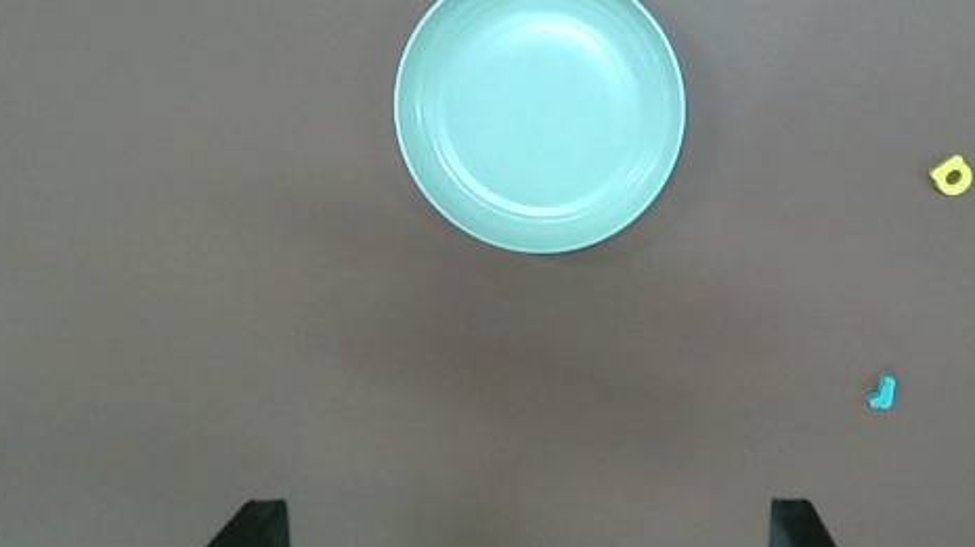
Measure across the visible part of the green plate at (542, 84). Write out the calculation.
Actual size ≈ 19.7 cm
Edge pixels: (395, 107), (684, 107)
Size in the image = 684 - 395 = 289 px
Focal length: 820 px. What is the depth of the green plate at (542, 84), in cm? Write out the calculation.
Depth = focal length * actual size / size in the image = 820 * 19.7 / 289 = 55.9 cm
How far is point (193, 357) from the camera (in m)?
0.624
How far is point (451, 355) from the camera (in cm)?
61.6
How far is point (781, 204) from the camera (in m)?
0.584
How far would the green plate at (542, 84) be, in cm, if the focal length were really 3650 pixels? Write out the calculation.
Depth = focal length * actual size / size in the image = 3650 * 19.7 / 289 = 248.8 cm
